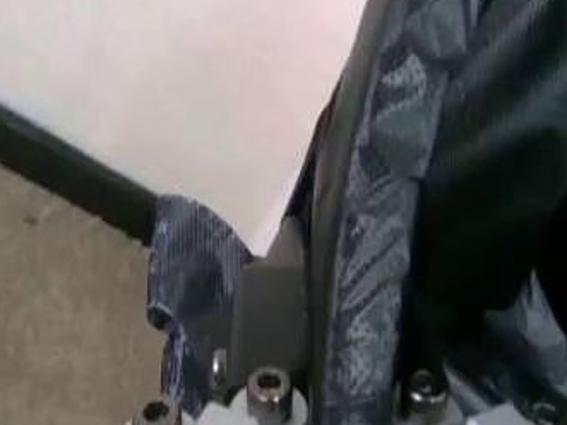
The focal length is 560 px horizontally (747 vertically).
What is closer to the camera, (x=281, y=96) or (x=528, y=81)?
(x=528, y=81)

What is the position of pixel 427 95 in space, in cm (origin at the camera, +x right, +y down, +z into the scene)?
(2.3, -1.4, 8.9)

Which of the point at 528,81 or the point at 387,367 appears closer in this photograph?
the point at 387,367

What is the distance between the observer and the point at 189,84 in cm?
44.1

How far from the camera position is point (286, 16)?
0.402 metres

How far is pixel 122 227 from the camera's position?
1.730 feet

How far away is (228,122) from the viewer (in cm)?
46.2

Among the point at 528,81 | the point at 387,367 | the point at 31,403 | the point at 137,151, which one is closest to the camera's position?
the point at 387,367

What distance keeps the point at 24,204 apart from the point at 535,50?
0.461 m

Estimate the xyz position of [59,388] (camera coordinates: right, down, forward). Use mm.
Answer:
(-179, 105, 432)

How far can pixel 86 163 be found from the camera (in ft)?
1.601

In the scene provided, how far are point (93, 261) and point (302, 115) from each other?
0.215 metres

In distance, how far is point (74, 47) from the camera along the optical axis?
423 millimetres

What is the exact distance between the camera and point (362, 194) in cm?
8.8

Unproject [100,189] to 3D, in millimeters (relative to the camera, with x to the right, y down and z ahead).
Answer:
(-167, -15, 503)

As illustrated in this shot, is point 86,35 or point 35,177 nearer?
point 86,35

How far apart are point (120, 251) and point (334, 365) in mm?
465

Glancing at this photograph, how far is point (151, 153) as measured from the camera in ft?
1.588

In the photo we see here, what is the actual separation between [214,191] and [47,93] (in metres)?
0.154

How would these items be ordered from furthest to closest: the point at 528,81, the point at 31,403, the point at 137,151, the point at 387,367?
the point at 137,151 → the point at 31,403 → the point at 528,81 → the point at 387,367

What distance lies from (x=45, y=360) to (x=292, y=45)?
0.881ft

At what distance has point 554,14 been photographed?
112mm

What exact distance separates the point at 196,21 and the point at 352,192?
34.1 cm
